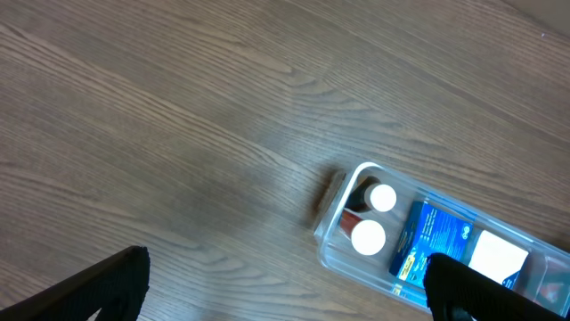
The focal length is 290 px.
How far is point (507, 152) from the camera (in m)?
0.456
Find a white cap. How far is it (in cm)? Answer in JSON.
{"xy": [369, 234], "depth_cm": 28.3}
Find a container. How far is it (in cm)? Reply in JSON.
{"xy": [541, 284], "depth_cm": 38.6}
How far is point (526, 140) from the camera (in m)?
0.461
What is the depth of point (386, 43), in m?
0.437
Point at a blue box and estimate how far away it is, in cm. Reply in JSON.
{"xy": [436, 233], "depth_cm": 40.1}
